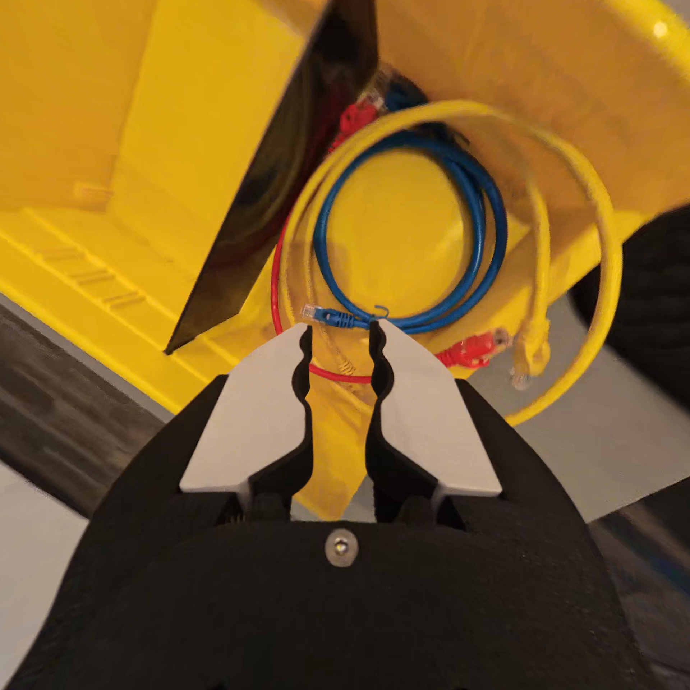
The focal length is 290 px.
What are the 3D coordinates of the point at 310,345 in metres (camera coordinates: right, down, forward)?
(-0.014, 0.000, 0.119)

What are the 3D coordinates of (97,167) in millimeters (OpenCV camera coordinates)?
(-175, -126, 205)

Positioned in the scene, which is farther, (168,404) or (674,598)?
(674,598)

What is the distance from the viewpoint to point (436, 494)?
0.206ft

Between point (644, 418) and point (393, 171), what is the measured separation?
0.241 metres

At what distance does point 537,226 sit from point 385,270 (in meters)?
0.089

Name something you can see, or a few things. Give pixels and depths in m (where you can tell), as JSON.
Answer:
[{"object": "red cord", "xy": [275, 285]}, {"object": "black divider", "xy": [284, 194], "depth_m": 0.167}, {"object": "yellow bin", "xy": [112, 261], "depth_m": 0.193}, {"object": "blue cord", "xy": [485, 224]}, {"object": "yellow cord", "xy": [612, 261]}]

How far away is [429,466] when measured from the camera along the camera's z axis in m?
0.067

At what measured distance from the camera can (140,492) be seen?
60 millimetres

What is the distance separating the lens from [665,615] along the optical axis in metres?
1.176

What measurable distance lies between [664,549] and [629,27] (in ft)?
5.645

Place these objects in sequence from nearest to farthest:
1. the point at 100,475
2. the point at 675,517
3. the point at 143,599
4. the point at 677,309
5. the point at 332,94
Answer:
the point at 143,599 → the point at 332,94 → the point at 677,309 → the point at 675,517 → the point at 100,475

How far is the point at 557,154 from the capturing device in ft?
0.380

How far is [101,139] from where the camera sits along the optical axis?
0.642ft

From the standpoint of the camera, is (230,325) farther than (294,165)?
Yes

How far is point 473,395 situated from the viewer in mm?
87

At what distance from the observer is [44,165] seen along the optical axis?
7.07 inches

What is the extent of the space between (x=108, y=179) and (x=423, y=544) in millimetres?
297
